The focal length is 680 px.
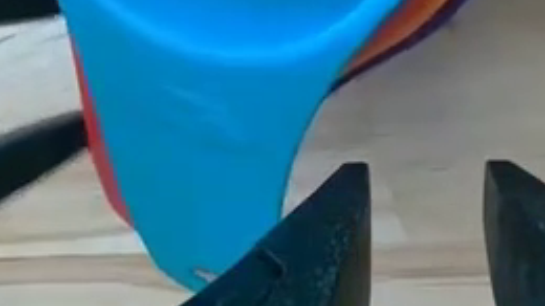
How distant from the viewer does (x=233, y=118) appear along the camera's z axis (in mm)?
105

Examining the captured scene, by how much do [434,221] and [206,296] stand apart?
118 millimetres

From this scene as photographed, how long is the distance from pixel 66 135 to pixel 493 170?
8.7cm

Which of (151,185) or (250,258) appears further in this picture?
(151,185)

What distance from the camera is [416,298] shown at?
0.624 ft

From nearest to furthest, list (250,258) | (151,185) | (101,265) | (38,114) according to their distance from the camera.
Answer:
(250,258)
(151,185)
(38,114)
(101,265)

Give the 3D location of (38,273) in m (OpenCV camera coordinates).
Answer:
(-0.089, 0.045, 0.285)

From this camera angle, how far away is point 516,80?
0.14 m

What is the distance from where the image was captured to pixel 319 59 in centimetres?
9.2

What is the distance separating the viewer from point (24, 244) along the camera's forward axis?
0.923 ft

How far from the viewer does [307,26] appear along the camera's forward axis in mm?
101

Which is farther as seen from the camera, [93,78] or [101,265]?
[101,265]

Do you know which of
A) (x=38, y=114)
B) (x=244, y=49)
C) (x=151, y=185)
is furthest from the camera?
(x=38, y=114)

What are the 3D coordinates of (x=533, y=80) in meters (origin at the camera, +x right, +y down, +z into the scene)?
(0.057, -0.016, 0.143)

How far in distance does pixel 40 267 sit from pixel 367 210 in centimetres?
22.0

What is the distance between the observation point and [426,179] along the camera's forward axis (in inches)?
6.67

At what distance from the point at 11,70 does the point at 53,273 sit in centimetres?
8.5

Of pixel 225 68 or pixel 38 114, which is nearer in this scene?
pixel 225 68

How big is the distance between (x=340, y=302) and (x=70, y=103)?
0.18 meters

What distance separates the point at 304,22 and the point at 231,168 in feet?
0.09

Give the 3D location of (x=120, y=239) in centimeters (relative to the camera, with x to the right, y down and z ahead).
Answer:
(-5.1, 2.9, 24.8)

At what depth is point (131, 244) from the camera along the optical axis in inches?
9.68

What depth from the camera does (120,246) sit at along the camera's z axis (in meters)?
0.25
